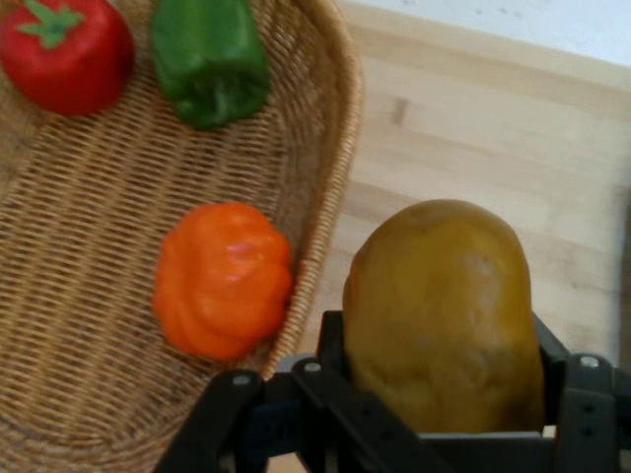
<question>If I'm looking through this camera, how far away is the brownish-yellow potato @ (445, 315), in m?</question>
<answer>Somewhere near 0.14 metres.</answer>
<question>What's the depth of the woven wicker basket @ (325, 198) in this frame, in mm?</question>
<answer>Roughly 302 millimetres.</answer>
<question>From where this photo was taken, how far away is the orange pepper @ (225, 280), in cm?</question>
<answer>Estimated at 29 centimetres.</answer>
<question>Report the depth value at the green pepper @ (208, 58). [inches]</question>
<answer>About 13 inches.</answer>
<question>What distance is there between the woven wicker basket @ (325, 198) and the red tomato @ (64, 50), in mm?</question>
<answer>About 180 millimetres.</answer>
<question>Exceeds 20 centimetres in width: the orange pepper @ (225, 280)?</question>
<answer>Nope.</answer>
